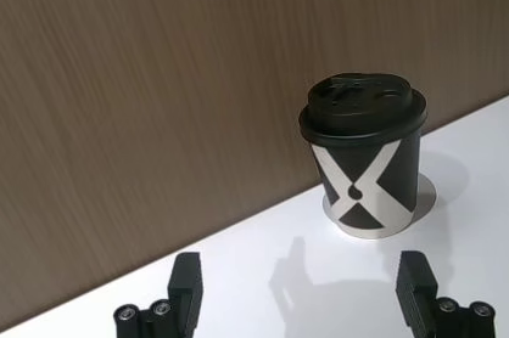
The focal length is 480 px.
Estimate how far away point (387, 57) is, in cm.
43.0
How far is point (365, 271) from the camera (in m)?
0.332
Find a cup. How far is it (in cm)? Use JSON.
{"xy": [361, 118], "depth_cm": 30.3}
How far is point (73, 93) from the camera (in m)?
0.322
